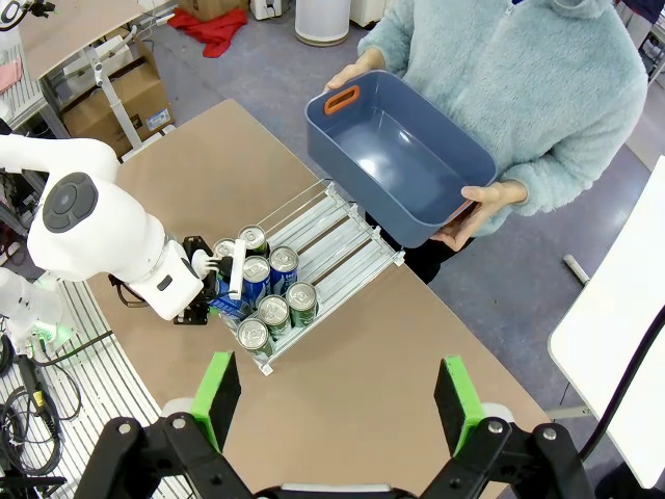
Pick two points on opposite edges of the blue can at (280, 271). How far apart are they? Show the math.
Real size: about 4.7 cm
Edge pixels: (270, 271), (296, 271)
Apparent size = 296 - 270 = 26 px
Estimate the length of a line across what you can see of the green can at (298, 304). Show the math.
Real size: about 4.8 cm
Edge pixels: (288, 306), (317, 302)
Apparent size = sqrt((317 - 288)^2 + (306 - 302)^2) = 29 px
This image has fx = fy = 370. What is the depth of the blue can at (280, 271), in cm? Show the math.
Distance from the camera = focal length * real size / apparent size = 370 * 4.7 / 26 = 66.9 cm
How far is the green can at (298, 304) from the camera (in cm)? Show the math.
Distance from the camera = focal length * real size / apparent size = 370 * 4.8 / 29 = 61.2 cm
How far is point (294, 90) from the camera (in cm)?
218.3
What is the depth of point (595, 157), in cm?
51.4
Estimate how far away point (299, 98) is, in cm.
215.8
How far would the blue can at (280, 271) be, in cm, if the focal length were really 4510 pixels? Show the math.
Distance from the camera = focal length * real size / apparent size = 4510 * 4.7 / 26 = 815.3 cm
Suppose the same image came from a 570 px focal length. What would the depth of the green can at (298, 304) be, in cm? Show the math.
Distance from the camera = focal length * real size / apparent size = 570 * 4.8 / 29 = 94.3 cm
